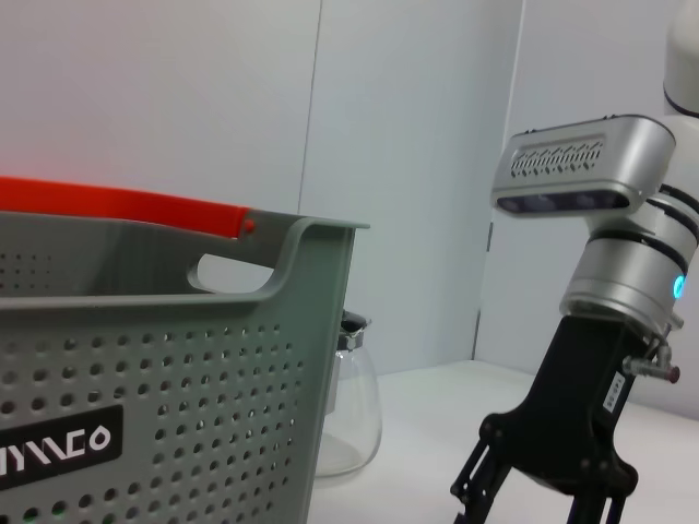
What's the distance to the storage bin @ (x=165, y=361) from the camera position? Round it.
28 cm
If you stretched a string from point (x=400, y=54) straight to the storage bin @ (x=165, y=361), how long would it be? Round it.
58 cm
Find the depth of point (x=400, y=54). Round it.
76 cm
